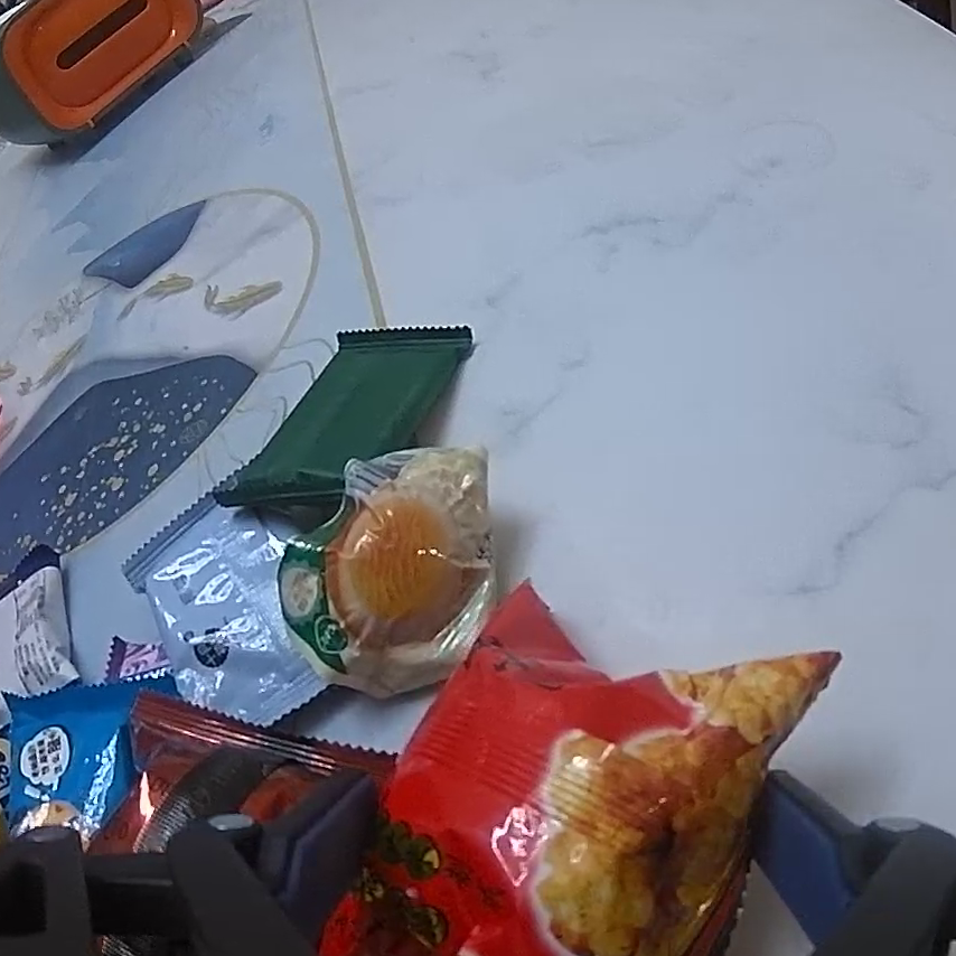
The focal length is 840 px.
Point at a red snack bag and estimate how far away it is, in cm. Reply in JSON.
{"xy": [558, 861], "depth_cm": 11.3}
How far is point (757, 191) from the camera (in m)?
0.275
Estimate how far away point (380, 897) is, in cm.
12.7
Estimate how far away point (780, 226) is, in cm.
26.2
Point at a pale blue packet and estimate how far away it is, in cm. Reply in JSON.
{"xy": [208, 572], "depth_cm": 22.8}
